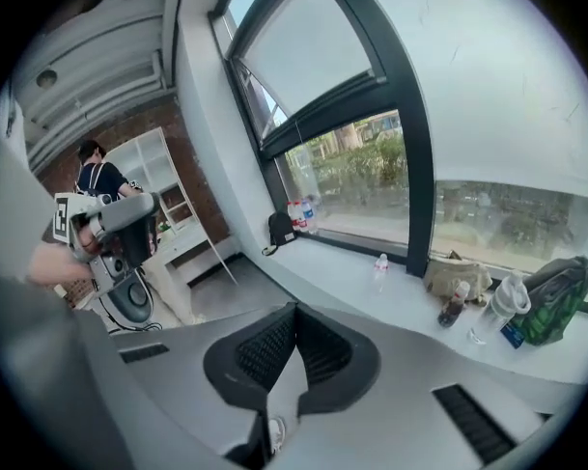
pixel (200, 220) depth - 172.8 cm.
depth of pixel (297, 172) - 94.0 cm.
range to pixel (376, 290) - 51.9 cm.
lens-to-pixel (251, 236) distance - 112.9 cm.
